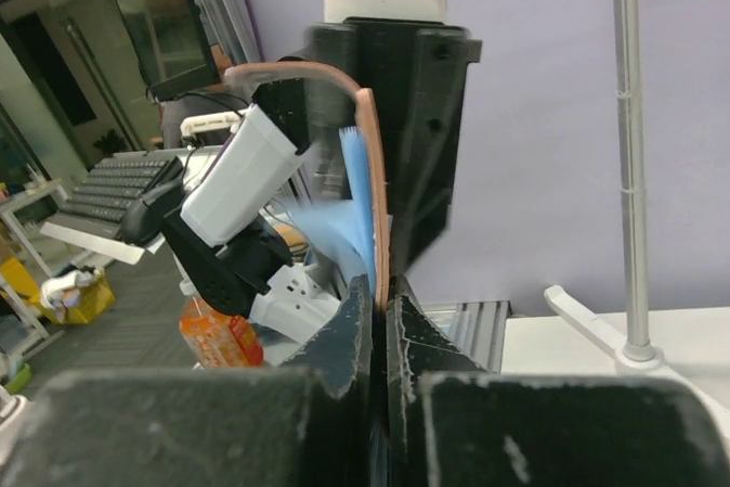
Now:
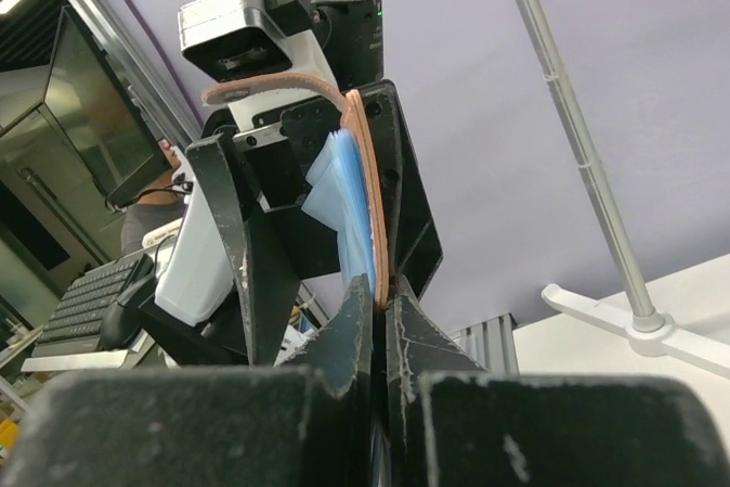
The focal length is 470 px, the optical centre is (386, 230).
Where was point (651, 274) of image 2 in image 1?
[657, 305]
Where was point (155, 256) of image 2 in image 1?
[186, 160]
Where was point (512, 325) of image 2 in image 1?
[508, 314]
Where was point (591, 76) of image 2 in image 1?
[664, 96]
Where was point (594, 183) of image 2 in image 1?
[631, 211]
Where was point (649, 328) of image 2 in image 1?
[638, 357]
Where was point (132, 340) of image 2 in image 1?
[150, 239]
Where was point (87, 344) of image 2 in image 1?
[106, 229]
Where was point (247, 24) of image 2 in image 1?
moved
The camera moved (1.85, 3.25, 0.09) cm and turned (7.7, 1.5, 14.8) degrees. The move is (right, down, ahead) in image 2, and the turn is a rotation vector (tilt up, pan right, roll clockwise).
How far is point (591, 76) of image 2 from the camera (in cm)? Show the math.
Same point in image 1: (664, 96)
Lens distortion: small
With the camera's turn undone = (664, 96) rotated by (-7.7, -1.5, -14.8) degrees = (605, 102)
Shift in y = 102 - 76 = 26 px
Pixels from centre = 102 - 230 = -128 px
Depth = (focal length * move down - pixels from centre * move ahead) / shift = (470 * 3.25 - (-128) * 0.09) / 26 = (1527.5 - (-11.52)) / 26 = 1539.02 / 26 = 59.2 cm
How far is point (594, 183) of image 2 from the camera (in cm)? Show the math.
Same point in image 1: (631, 211)
Lens distortion: small
With the camera's turn undone = (631, 211) rotated by (-7.7, -1.5, -14.8) degrees = (610, 214)
Shift in y = 214 - 183 = 31 px
Pixels from centre = 214 - 230 = -16 px
Depth = (focal length * move down - pixels from centre * move ahead) / shift = (470 * 3.25 - (-16) * 0.09) / 31 = (1527.5 - (-1.44)) / 31 = 1528.94 / 31 = 49.3 cm
